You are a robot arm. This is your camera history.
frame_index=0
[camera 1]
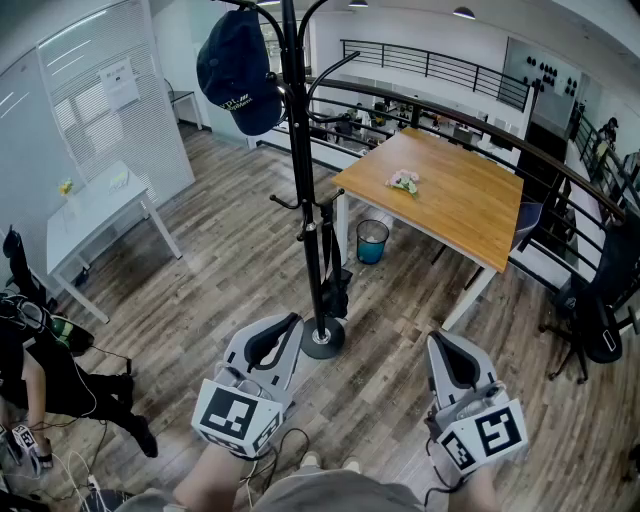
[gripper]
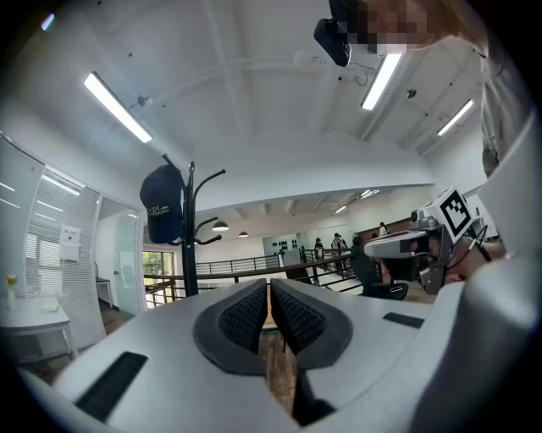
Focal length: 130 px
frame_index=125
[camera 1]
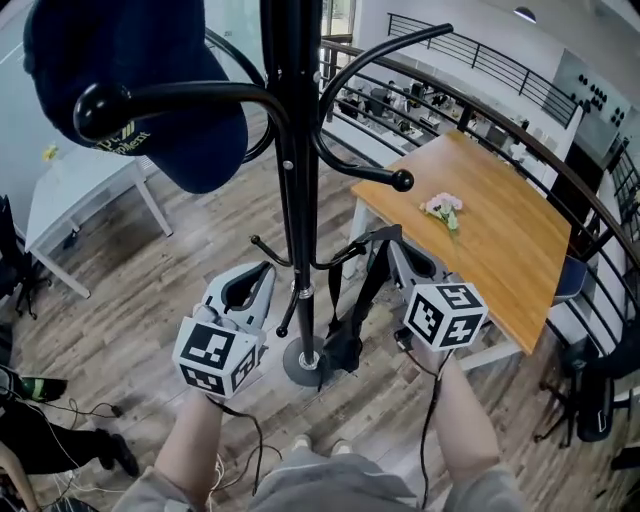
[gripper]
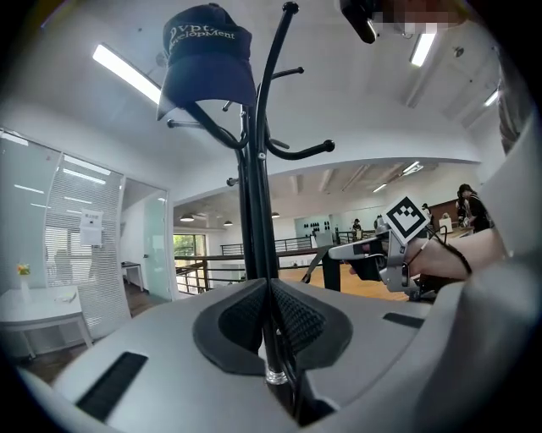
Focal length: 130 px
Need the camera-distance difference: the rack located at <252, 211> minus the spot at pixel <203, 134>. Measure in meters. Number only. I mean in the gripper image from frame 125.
-2.02

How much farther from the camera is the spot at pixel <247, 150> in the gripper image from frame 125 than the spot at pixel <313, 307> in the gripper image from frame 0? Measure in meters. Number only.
0.11

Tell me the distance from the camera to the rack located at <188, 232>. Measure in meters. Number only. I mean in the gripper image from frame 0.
0.45

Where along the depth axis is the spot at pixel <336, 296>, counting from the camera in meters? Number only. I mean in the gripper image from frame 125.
0.07

